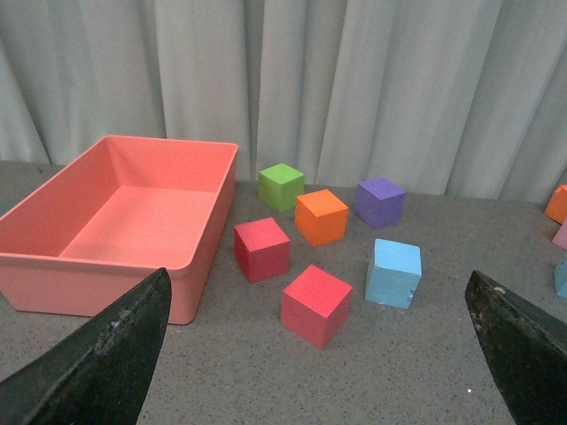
Operator: What's the range from the camera to point (x=128, y=94) (inches)? Round it. Tell me briefly.
Robot: Point (x=128, y=94) has a depth from the camera of 26 inches.
Operator: Does point (x=476, y=215) lie beyond 50 inches of the camera? Reply YES or NO.
Robot: NO.
Operator: is point (x=408, y=81) closer than 30 inches to the camera
Reply YES or NO.
Robot: YES.
Operator: please estimate depth for point (x=68, y=188)
Use inches. Round it. Tell me briefly.
Robot: Seen from the camera, point (x=68, y=188) lies at a depth of 21 inches.
Operator: Is point (x=196, y=351) nearer than 7 inches to the camera or not? Reply YES or NO.
Robot: NO.
Operator: what is distance between point (x=408, y=81) and point (x=68, y=188)
Use inches. Round it. Tell me briefly.
Robot: Point (x=408, y=81) and point (x=68, y=188) sit about 23 inches from each other.
Operator: How far is point (x=103, y=286) from point (x=196, y=351) (inches)? Round it. Tell me briefly.
Robot: From point (x=103, y=286) to point (x=196, y=351) it is 5 inches.
Operator: Say the depth of point (x=268, y=390). Use inches. Round it. Tell me briefly.
Robot: Point (x=268, y=390) appears at a camera distance of 14 inches.
